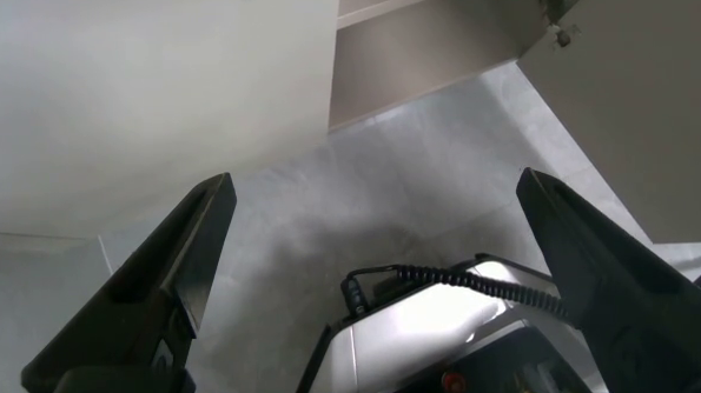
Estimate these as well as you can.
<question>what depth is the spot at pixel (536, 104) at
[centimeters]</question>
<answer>82.4 cm.</answer>
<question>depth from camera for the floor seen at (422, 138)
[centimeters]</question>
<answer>79.3 cm.</answer>
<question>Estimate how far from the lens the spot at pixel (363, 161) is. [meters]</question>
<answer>0.773 m.</answer>
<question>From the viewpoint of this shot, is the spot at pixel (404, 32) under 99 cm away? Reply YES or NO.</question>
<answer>YES.</answer>
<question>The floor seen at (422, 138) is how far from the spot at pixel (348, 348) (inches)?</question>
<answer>18.4 in.</answer>
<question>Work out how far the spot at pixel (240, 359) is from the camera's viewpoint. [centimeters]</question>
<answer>70.1 cm.</answer>
